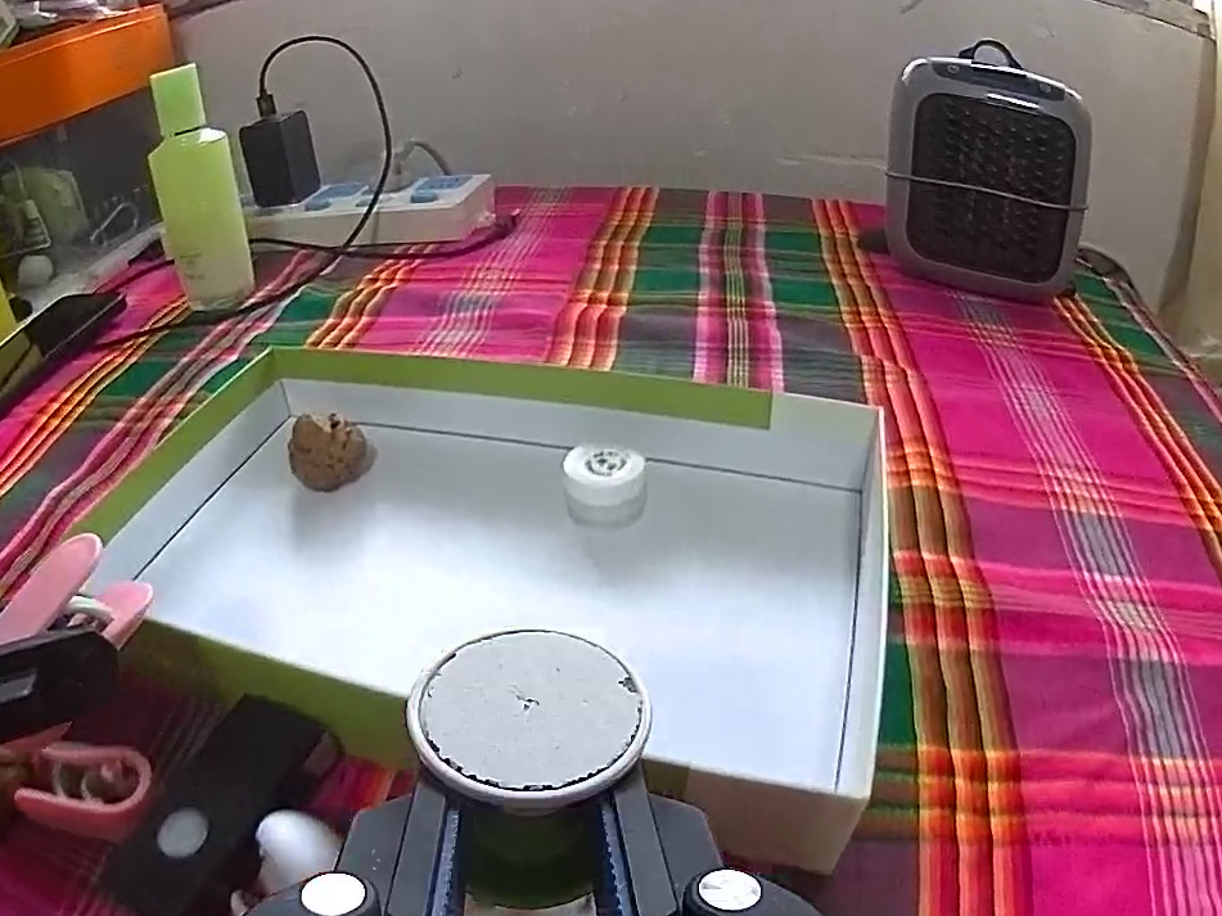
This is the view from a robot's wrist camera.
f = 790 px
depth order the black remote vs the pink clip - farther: The black remote
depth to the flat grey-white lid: 107 mm
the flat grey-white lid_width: 34 mm
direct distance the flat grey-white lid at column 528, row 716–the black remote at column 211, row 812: 104 mm
